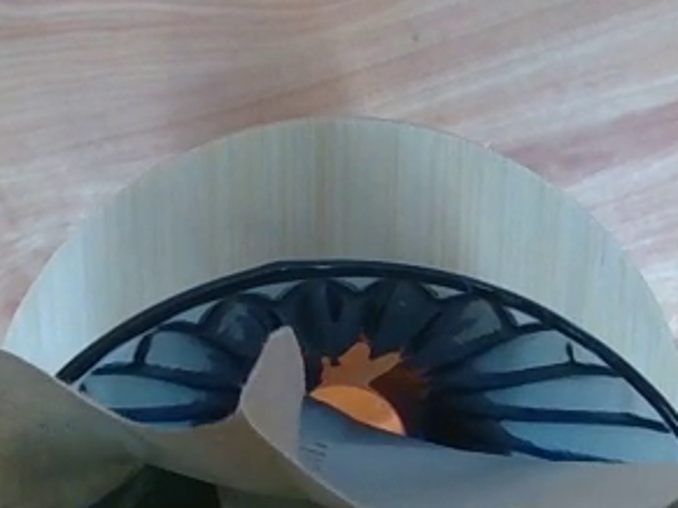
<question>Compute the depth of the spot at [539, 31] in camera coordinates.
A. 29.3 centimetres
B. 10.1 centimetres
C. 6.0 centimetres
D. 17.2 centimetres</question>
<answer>A.</answer>
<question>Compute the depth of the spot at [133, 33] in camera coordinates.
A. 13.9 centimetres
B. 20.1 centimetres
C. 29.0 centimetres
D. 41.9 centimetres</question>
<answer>C.</answer>
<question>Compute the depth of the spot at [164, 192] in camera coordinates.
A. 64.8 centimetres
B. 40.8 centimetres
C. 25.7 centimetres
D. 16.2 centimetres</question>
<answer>D.</answer>
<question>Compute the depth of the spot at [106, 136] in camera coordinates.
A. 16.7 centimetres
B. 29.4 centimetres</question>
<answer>B.</answer>
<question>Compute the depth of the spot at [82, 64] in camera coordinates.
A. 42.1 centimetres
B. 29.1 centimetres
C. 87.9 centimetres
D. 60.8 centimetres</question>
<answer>B.</answer>
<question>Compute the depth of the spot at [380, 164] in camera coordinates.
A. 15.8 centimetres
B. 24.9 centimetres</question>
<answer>A.</answer>
